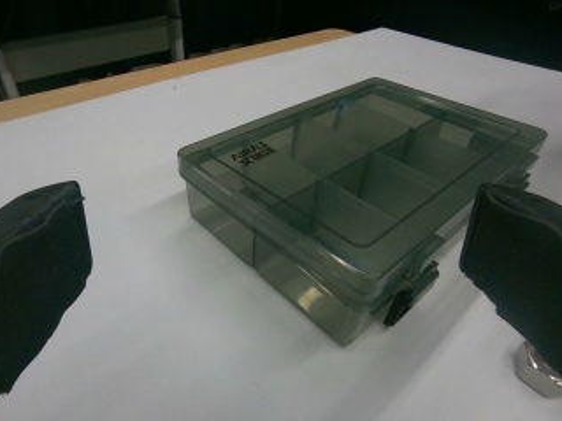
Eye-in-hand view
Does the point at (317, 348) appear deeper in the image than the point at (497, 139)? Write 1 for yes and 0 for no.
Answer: 0
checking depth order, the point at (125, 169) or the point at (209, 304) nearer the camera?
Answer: the point at (209, 304)
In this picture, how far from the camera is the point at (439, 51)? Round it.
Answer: ~23in
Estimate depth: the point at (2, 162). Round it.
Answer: ~11in
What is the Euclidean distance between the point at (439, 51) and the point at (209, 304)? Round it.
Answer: ~22in
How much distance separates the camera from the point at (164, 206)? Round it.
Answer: ~10in
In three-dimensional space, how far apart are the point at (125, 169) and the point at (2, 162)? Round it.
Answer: ~4in
